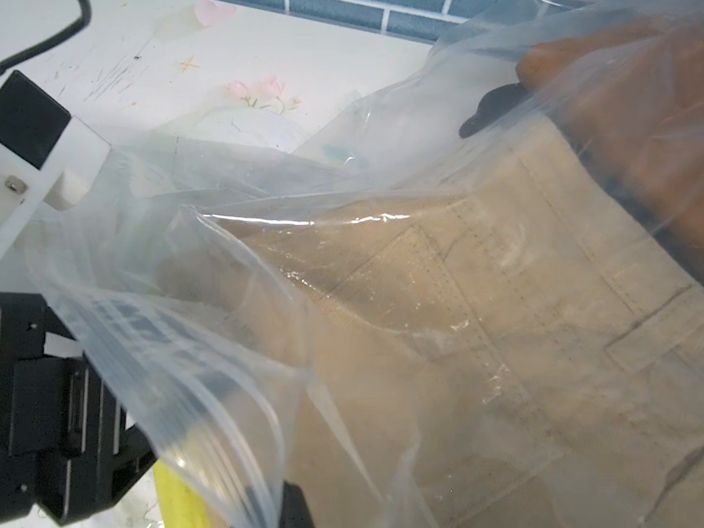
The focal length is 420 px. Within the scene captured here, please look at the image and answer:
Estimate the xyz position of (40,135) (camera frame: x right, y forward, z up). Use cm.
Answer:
(-12.7, 14.9, 4.9)

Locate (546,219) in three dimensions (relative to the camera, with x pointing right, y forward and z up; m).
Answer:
(0.100, 0.254, 0.022)

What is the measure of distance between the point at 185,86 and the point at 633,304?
0.407 meters

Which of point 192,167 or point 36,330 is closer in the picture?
point 36,330

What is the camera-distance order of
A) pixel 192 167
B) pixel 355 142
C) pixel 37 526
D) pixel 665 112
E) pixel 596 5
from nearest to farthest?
pixel 37 526, pixel 665 112, pixel 192 167, pixel 355 142, pixel 596 5

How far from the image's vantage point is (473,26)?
19.75 inches

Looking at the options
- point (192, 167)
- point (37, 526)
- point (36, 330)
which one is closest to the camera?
point (36, 330)

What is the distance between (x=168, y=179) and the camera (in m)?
0.353

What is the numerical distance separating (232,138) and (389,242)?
8.69 inches

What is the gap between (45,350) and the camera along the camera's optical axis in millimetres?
130

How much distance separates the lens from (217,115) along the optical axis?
0.404 metres

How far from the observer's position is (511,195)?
0.843 ft

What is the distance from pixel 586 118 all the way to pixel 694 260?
9.4 cm

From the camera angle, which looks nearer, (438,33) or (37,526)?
(37,526)

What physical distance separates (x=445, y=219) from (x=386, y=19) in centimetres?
36.3

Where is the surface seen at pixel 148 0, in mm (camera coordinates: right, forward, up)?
(-257, 488, 311)

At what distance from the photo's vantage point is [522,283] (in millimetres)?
242

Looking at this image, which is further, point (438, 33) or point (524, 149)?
point (438, 33)

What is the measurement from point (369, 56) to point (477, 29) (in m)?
0.124

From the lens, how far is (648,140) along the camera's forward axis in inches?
11.25

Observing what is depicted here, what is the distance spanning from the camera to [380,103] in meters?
0.433

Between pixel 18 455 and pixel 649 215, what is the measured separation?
0.312 metres

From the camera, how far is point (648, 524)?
19.4 cm
